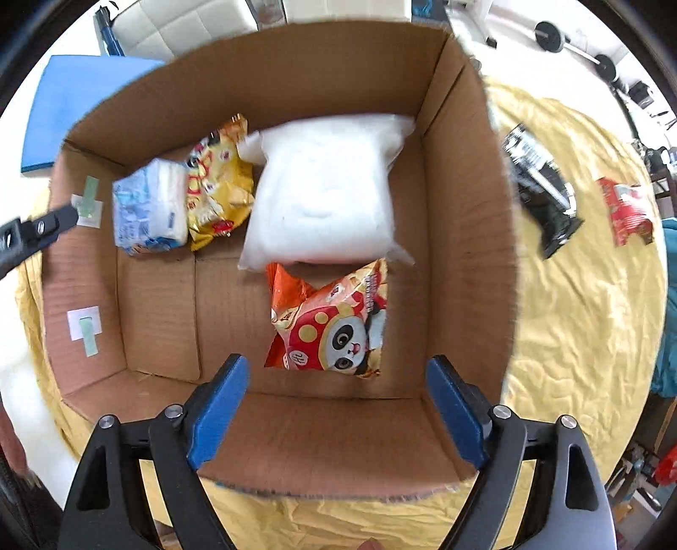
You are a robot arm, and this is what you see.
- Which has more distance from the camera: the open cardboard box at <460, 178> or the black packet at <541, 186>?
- It would be the black packet.
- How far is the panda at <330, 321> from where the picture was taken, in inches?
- Estimated at 5.4 in.
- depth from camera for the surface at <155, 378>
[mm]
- Roughly 199 mm.
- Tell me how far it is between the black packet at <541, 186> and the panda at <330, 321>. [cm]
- The distance is about 20.6 cm.
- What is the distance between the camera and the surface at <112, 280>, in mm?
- The surface at <112, 280> sits about 197 mm away.
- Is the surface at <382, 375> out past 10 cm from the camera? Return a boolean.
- True
